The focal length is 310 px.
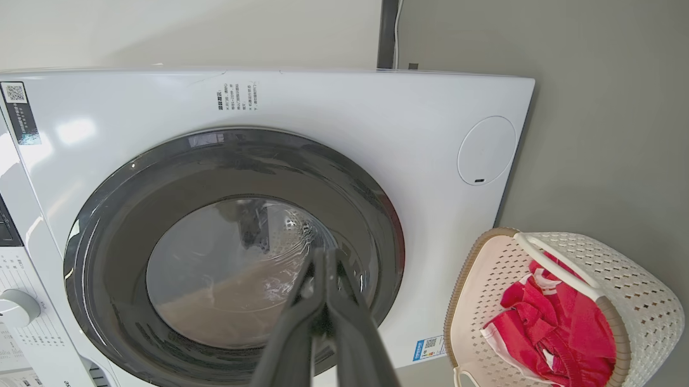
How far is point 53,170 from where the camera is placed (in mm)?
328

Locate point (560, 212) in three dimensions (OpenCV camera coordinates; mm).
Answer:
(295, 27, 450)

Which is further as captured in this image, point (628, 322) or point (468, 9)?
point (468, 9)

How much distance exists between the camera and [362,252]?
45.3cm

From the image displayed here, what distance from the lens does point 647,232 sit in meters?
0.34

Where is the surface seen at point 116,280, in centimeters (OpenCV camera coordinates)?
(-28.5, 10.7, 36.4)

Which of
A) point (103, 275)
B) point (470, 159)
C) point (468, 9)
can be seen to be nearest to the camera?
point (103, 275)

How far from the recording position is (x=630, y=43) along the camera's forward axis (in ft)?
1.18

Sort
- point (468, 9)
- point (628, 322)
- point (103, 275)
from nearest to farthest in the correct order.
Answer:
point (628, 322) → point (103, 275) → point (468, 9)

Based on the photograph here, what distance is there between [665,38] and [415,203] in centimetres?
30.3

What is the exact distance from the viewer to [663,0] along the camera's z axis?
1.067 feet

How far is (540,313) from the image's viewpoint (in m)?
0.45

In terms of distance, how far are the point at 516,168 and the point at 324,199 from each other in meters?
0.33

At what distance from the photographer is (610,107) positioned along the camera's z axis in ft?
1.25

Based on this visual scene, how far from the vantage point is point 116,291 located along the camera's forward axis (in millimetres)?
371

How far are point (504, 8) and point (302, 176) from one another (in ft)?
1.42

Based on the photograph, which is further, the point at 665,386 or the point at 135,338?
the point at 135,338

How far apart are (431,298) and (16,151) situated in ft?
2.05

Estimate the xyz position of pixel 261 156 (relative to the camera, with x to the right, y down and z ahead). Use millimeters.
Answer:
(-95, -41, 358)

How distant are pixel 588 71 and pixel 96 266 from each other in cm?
62.6

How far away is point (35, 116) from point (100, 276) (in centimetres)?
18.6

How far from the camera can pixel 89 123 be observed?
0.33 m
